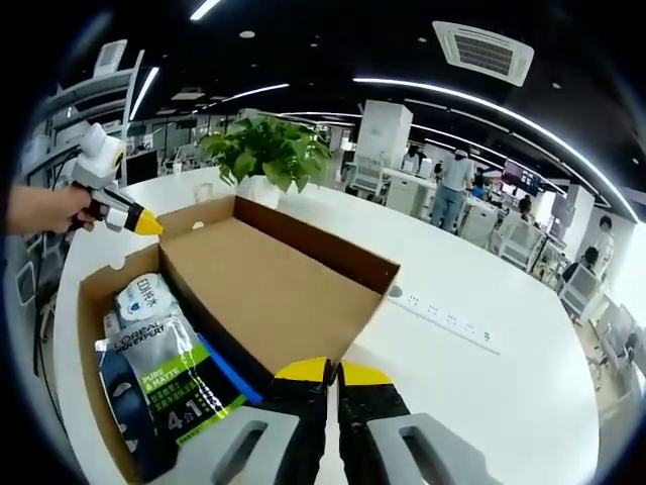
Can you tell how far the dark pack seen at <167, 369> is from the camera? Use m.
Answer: Maybe 0.120 metres.
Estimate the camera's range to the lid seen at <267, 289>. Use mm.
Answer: The lid seen at <267, 289> sits about 204 millimetres away.
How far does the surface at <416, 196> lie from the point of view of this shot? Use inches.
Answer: Looks like 112.5 inches.
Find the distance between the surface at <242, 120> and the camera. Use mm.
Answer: Looks like 411 millimetres.
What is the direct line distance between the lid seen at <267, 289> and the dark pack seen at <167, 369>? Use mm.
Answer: About 128 millimetres apart.
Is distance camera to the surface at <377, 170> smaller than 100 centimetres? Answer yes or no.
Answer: no
